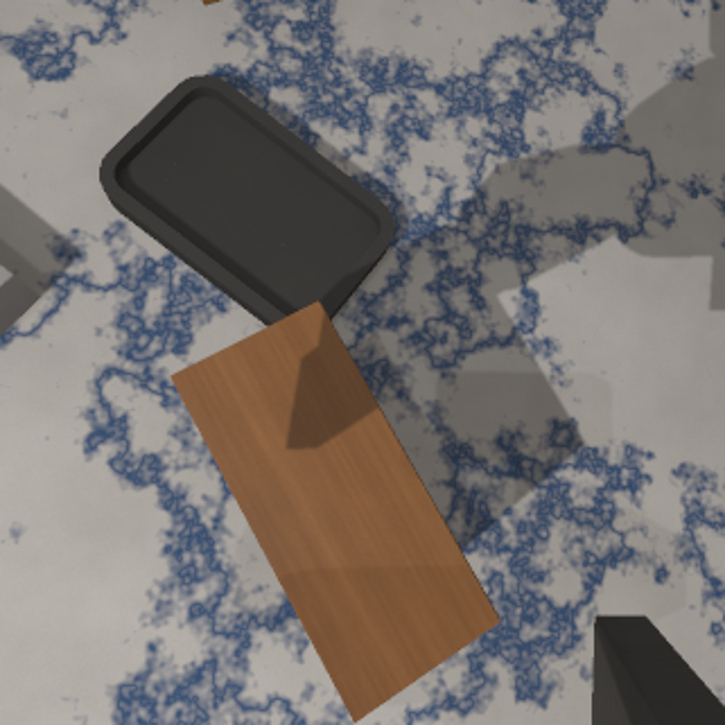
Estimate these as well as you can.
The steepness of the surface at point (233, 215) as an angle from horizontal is 0°.
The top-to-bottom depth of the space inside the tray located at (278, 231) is 8 mm.
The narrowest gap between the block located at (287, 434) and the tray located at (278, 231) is 11 mm.
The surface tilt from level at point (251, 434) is 0°.
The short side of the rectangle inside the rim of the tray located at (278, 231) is 62 mm.
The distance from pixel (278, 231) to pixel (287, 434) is 135 mm.
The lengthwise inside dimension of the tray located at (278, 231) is 104 mm.
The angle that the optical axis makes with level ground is 77°.
